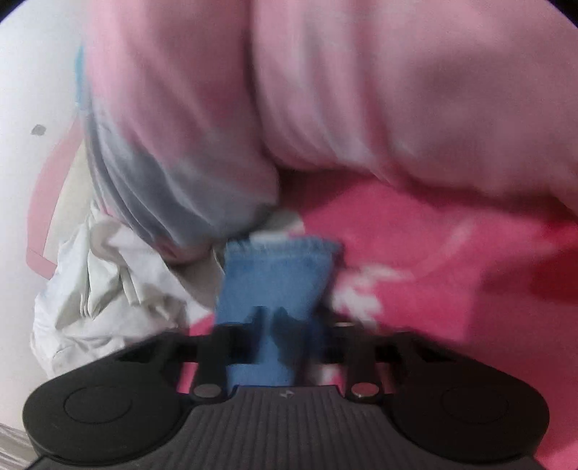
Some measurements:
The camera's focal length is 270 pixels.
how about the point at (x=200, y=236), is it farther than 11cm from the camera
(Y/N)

Y

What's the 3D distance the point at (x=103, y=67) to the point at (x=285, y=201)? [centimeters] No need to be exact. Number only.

16

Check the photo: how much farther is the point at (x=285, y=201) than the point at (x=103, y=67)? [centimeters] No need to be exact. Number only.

13

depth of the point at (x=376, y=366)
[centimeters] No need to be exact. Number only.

6

